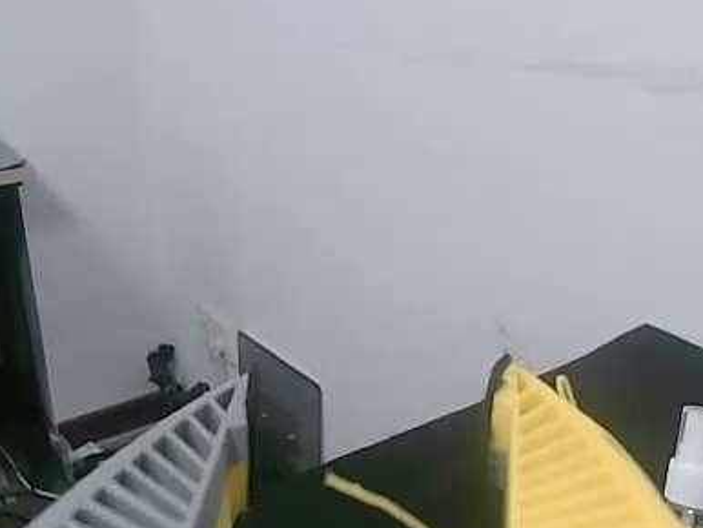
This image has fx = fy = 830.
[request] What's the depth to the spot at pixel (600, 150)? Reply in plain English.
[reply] The spot at pixel (600, 150) sits about 74 cm away.
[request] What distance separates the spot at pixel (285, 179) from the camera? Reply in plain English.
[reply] I'd say 119 cm.
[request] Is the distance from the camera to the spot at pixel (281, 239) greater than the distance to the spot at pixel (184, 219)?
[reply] No
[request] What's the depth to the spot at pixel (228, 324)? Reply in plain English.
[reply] It's 149 cm away.
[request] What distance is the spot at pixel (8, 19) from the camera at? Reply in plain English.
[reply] Its depth is about 149 cm.
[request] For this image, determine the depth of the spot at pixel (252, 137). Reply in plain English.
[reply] 124 cm from the camera.
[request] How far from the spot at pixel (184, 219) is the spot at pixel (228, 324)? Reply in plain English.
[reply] roughly 21 cm
